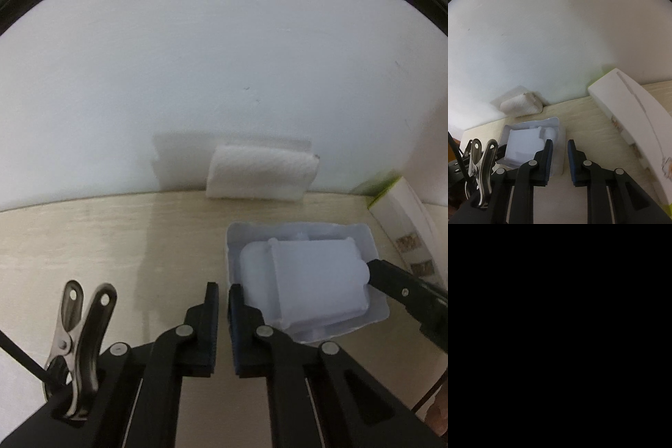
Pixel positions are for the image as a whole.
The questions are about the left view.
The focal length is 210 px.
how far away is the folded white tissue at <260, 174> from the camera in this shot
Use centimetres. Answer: Approx. 14 cm.
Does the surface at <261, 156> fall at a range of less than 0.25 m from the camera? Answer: Yep.
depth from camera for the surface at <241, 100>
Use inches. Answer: Approx. 4 in.
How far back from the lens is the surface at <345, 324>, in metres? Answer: Approx. 0.11 m.
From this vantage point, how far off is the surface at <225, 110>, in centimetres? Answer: Approx. 11 cm.
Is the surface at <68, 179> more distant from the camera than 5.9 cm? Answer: Yep.
